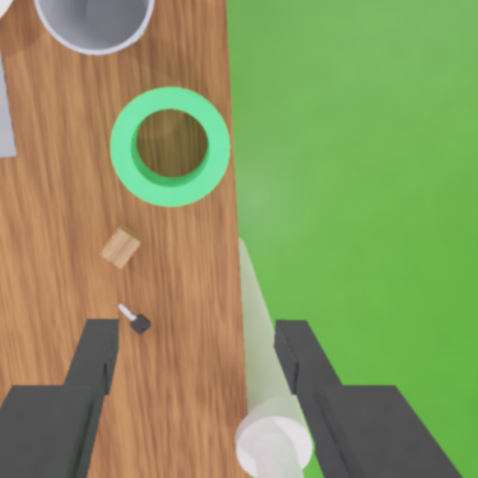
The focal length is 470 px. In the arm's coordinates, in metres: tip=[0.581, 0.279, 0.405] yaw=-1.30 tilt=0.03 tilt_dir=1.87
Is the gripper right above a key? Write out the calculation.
Key: at (135, 320)
Spot straight below the gripper: (192, 165)
Offset right in the picture ≈ -0.059 m
Offset up in the picture ≈ -0.180 m
Picture right, in the arm's axes = (cos(yaw), sin(yaw)) = (cos(-1.30), sin(-1.30)) = (0.267, -0.964)
Picture up, in the arm's axes = (-sin(yaw), cos(yaw)) = (0.964, 0.267)
Move = offset right × picture right + offset up × picture up = -0.059 × (0.267, -0.964) + (-0.180) × (0.964, 0.267) = (-0.189, 0.009) m
New position = tip + move = (0.581, 0.279) + (-0.189, 0.009) = (0.392, 0.288) m
Distance to move = √((-0.189)² + 0.009²) = 0.189 m
Lined up (within 0.02 m)? 0.189 ≥ 0.02, so no
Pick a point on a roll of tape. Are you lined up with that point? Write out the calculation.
Roll of tape: at (157, 182)
Spot straight below the gripper: (192, 165)
Offset right in the picture ≈ -0.034 m
Offset up in the picture ≈ -0.011 m
Picture right, in the arm's axes = (cos(yaw), sin(yaw)) = (cos(-1.30), sin(-1.30)) = (0.267, -0.964)
Picture up, in the arm's axes = (-sin(yaw), cos(yaw)) = (0.964, 0.267)
Move = offset right × picture right + offset up × picture up = -0.034 × (0.267, -0.964) + (-0.011) × (0.964, 0.267) = (-0.020, 0.030) m
New position = tip + move = (0.581, 0.279) + (-0.020, 0.030) = (0.561, 0.309) m
Distance to move = √((-0.020)² + 0.030²) = 0.036 m
Lined up (within 0.02 m)? 0.036 ≥ 0.02, so no
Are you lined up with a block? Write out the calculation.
Block: at (121, 246)
Spot straight below the gripper: (192, 165)
Offset right in the picture ≈ -0.073 m
Offset up in the picture ≈ -0.087 m
Picture right, in the arm's axes = (cos(yaw), sin(yaw)) = (cos(-1.30), sin(-1.30)) = (0.267, -0.964)
Picture up, in the arm's axes = (-sin(yaw), cos(yaw)) = (0.964, 0.267)
Move = offset right × picture right + offset up × picture up = -0.073 × (0.267, -0.964) + (-0.087) × (0.964, 0.267) = (-0.103, 0.047) m
New position = tip + move = (0.581, 0.279) + (-0.103, 0.047) = (0.478, 0.326) m
Distance to move = √((-0.103)² + 0.047²) = 0.113 m
Lined up (within 0.02 m)? 0.113 ≥ 0.02, so no
